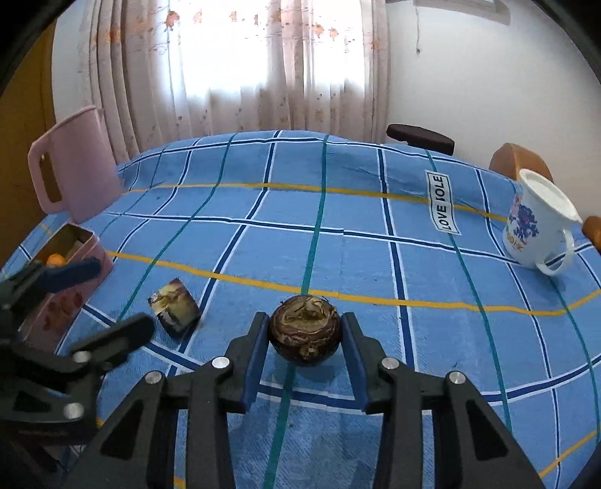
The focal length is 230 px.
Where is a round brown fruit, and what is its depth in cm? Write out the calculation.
Location: (305, 330)
Endpoints: (305, 294), (305, 365)
Apparent size = 365 - 294 = 71 px
Physical size ~ 3.6 cm
Distance = focal length * physical size / apparent size = 230 * 3.6 / 71 = 11.7 cm
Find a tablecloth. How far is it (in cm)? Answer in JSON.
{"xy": [337, 233], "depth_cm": 22.6}
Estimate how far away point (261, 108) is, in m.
1.132
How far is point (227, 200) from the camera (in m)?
0.285
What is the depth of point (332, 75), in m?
1.301
